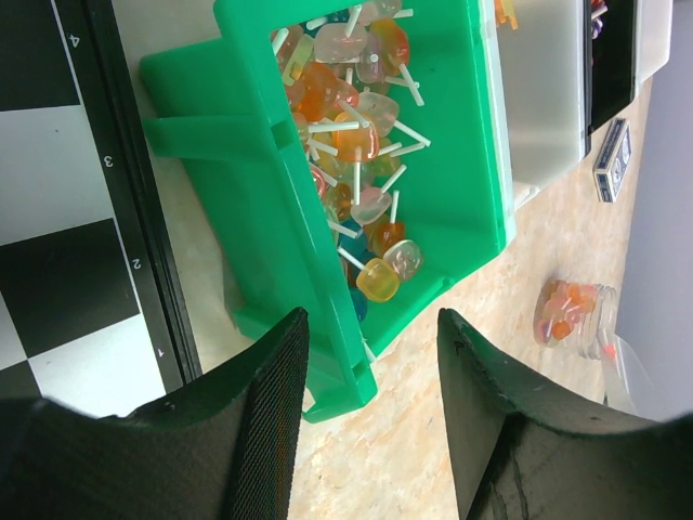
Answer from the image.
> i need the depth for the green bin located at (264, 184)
About 14.9 cm from the camera.
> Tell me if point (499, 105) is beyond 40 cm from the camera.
No
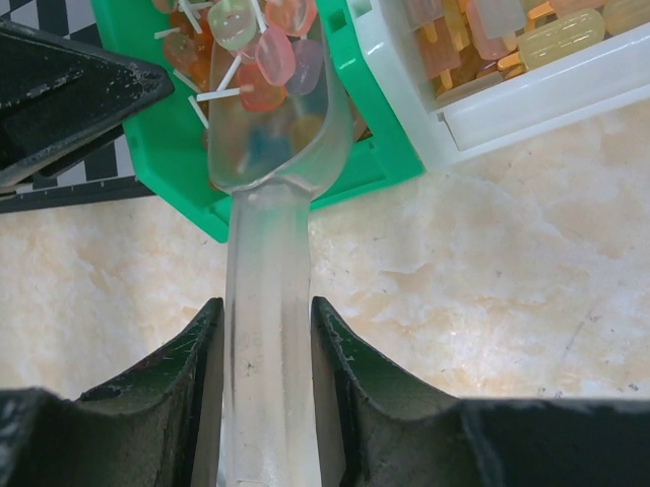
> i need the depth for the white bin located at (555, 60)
About 17.2 cm from the camera.
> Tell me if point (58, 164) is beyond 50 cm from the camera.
No
